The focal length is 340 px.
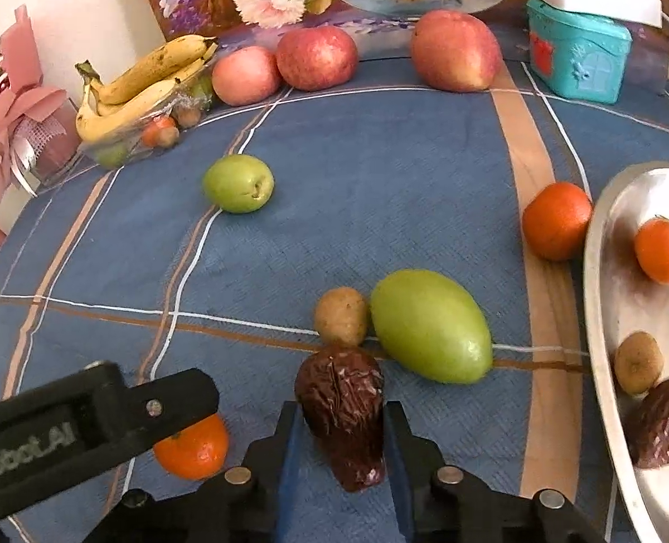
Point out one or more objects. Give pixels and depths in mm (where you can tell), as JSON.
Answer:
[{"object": "tangerine", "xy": [664, 250]}, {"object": "silver oval tray", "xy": [602, 287], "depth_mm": 105}, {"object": "green fruit", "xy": [430, 326], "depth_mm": 113}, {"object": "dark wrinkled date", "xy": [343, 415], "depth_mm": 106}, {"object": "teal box", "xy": [577, 55]}, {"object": "small brown fruit", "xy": [639, 362]}]

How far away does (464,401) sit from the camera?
0.396 feet

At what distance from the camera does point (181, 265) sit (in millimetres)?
206

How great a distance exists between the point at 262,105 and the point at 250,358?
24.9 centimetres

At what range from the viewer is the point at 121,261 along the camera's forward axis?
0.232m

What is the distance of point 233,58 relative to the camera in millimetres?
281

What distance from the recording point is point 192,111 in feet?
1.022

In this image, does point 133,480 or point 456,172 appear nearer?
point 133,480

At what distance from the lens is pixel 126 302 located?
20.5cm

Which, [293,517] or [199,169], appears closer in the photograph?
[293,517]

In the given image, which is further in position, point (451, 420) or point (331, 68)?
point (331, 68)

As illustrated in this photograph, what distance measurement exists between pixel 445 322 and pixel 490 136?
0.147 meters

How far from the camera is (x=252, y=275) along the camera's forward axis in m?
0.184

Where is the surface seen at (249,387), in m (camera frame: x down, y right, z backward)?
(0.053, -0.040, -0.148)

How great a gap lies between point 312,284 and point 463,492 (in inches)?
4.85

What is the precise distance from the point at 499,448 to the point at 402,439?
51 mm

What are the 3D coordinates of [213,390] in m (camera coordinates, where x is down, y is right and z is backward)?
(0.041, -0.043, -0.110)

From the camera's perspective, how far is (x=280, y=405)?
0.457 feet
